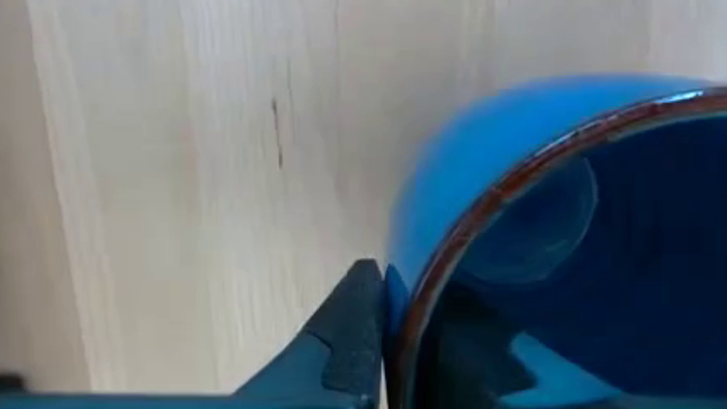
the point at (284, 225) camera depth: 184 mm
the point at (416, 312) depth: 78 mm
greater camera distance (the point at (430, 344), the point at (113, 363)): the point at (113, 363)
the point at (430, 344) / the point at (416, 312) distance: 6 mm
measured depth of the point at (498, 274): 173 mm
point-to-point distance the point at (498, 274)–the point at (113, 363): 139 mm
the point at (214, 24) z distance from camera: 166 mm
